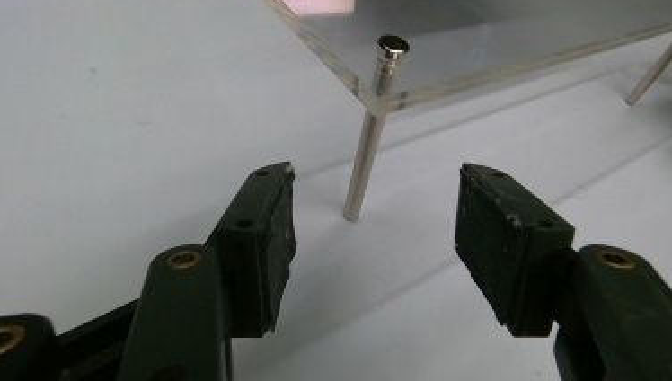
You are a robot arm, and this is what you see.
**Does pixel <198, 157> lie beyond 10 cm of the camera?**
yes

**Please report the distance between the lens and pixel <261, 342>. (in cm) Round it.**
12 cm

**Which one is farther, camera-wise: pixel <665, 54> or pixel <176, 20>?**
pixel <665, 54>

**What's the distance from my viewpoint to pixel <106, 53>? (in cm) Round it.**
16 cm

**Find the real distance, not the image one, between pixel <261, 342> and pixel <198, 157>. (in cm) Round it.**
7 cm

